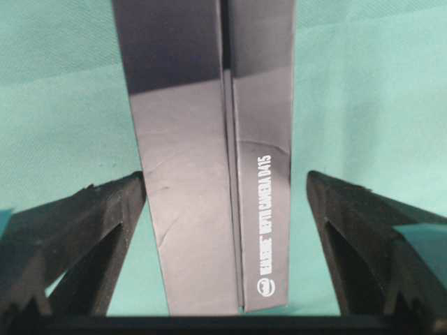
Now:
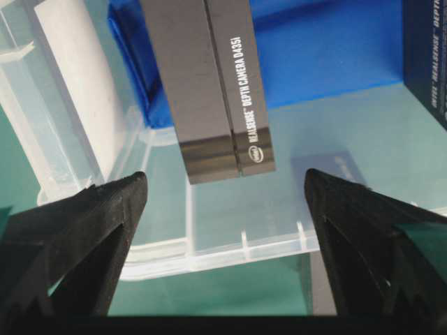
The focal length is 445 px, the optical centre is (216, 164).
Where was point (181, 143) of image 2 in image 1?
out of view
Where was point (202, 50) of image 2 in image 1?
out of view
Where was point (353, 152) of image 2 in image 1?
out of view
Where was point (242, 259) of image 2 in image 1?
out of view
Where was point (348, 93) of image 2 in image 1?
out of view
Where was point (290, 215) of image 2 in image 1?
out of view
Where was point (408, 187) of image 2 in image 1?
out of view
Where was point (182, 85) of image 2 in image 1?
out of view
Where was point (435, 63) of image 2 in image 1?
out of view
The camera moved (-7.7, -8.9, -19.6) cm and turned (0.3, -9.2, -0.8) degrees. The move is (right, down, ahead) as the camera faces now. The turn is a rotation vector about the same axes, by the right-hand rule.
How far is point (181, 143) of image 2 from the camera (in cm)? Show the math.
Same point in image 1: out of view, so can't triangulate
Depth ≈ 25.5 cm
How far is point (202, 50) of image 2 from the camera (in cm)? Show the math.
Same point in image 1: out of view, so can't triangulate
Depth ≈ 22.7 cm
